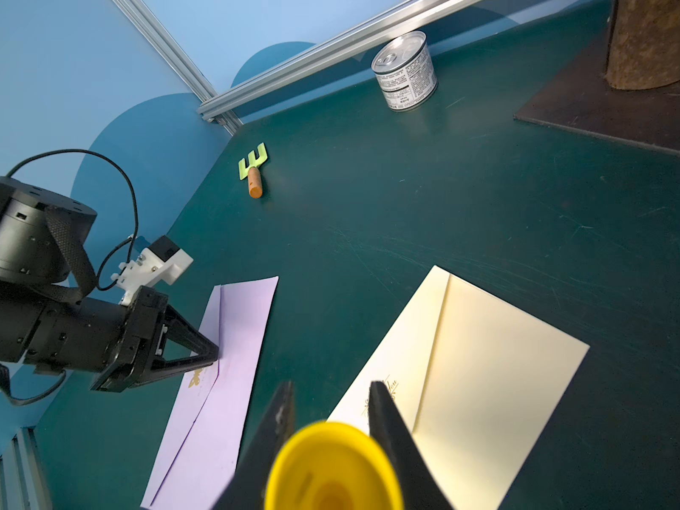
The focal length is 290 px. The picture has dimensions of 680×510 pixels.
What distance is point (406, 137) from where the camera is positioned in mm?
390

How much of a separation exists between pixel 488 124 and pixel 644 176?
14.5 cm

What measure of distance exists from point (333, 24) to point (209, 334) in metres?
0.53

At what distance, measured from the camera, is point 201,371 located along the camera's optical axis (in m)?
0.34

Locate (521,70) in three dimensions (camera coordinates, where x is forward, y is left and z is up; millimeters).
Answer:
(349, -219, 210)

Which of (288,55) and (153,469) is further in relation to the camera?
(288,55)

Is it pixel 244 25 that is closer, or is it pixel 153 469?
pixel 153 469

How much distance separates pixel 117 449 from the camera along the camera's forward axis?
0.35m

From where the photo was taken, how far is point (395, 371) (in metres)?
0.24

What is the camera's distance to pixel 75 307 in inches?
9.06

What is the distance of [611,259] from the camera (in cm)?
21.1

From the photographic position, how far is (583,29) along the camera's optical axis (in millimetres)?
333

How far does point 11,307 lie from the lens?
20.3 centimetres

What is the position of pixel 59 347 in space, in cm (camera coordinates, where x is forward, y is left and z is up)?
(22.0, 22.7, -7.0)

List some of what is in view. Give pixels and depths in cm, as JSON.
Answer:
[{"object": "cream paper envelope", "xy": [488, 353], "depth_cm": 21.6}]

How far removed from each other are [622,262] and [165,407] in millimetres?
457

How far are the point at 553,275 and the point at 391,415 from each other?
20.0cm

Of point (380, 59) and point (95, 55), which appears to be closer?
point (380, 59)
